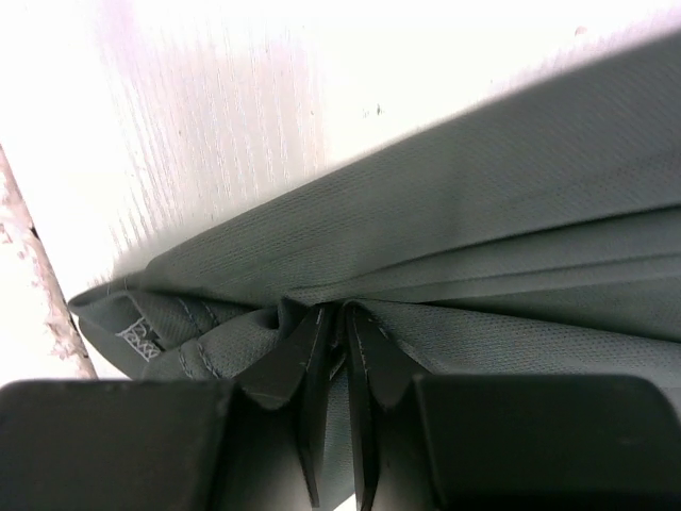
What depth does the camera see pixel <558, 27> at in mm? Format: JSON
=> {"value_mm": 104}
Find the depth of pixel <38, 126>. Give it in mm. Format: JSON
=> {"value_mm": 128}
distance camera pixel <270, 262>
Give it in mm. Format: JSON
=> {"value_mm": 135}
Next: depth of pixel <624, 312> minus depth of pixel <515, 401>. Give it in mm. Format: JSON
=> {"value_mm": 89}
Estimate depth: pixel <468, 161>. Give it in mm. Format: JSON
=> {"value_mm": 116}
